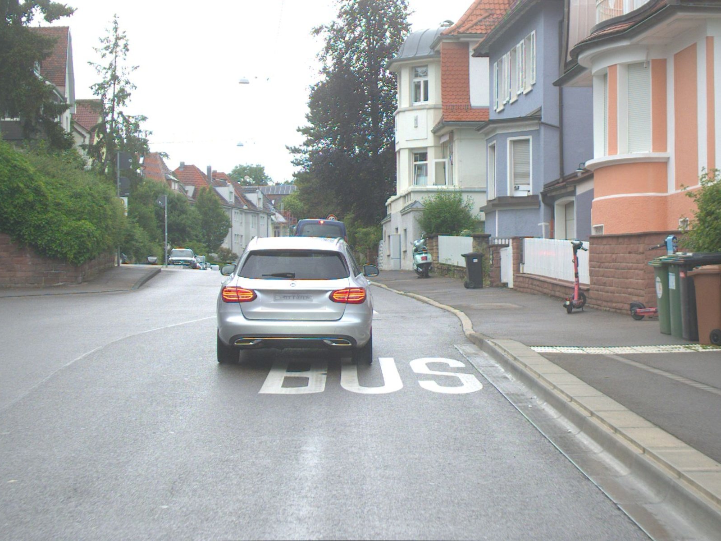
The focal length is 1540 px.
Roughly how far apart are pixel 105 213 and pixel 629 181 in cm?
1525

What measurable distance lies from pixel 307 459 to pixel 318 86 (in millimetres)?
62863

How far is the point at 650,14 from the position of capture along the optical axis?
30.9m

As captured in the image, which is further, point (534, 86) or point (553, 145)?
point (534, 86)

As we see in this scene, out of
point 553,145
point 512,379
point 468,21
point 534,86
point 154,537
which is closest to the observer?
point 154,537

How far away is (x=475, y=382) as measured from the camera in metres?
15.7

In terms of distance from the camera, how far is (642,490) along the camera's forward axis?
9.34m

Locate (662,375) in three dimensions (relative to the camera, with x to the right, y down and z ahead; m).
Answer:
(2.90, 1.00, 14.85)

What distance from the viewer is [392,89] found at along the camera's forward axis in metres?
68.9

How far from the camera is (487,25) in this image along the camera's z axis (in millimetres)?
57893

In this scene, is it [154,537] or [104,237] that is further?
[104,237]

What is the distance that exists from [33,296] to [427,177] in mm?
30481

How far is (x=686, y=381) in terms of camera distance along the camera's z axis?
560 inches

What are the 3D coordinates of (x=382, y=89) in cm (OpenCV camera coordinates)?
(97, -799, 6860)

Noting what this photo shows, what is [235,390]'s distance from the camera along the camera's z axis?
590 inches

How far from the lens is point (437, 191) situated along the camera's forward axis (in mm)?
57679

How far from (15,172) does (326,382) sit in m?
25.1

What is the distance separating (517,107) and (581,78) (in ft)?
42.0

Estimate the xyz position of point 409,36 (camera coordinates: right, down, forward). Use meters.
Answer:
(2.25, -10.56, 70.22)

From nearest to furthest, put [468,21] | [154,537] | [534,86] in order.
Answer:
[154,537] < [534,86] < [468,21]

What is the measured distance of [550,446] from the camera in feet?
36.4

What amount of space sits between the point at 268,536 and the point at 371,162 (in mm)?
62410

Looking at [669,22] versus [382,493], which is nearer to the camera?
[382,493]
